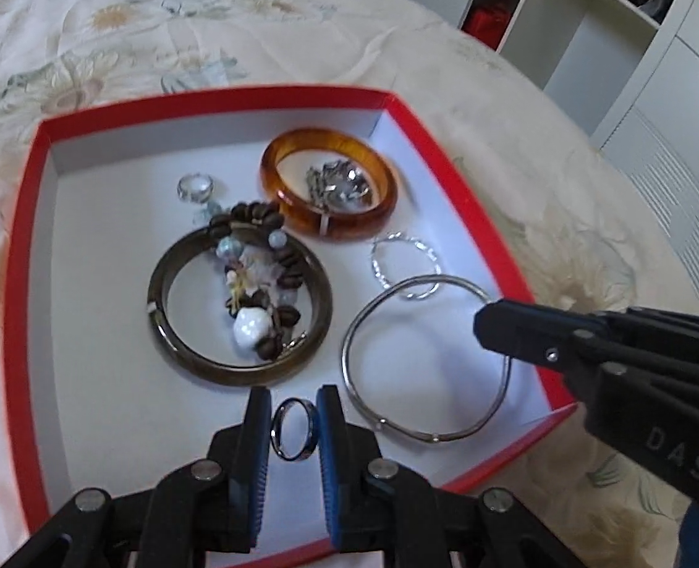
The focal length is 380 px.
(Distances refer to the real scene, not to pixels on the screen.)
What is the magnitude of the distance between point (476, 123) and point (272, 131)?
0.182 m

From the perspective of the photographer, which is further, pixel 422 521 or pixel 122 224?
pixel 122 224

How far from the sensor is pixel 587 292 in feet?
0.756

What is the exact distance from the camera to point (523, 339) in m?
0.128

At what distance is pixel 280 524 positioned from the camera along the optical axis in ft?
0.386

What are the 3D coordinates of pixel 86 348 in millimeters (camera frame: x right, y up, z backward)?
(-103, -26, -123)

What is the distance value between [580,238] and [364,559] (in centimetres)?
26.2

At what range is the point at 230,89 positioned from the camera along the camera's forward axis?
0.174m

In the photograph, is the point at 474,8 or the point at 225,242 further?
the point at 474,8

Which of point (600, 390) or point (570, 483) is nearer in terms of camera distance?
point (600, 390)

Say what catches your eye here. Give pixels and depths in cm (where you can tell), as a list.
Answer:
- dark bangle [238,364]
- small dark ring [294,430]
- twisted silver hoop [405,259]
- red box [19,277]: 10.0 cm
- wardrobe [609,5]
- amber bangle [331,178]

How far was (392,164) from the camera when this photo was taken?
22.8cm

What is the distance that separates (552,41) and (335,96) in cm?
166.0

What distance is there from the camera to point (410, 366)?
0.167 m

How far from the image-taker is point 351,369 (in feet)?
0.517

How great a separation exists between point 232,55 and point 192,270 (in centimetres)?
21.1

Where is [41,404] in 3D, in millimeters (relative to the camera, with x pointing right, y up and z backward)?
(-106, -42, -95)

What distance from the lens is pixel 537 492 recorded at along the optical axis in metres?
0.149
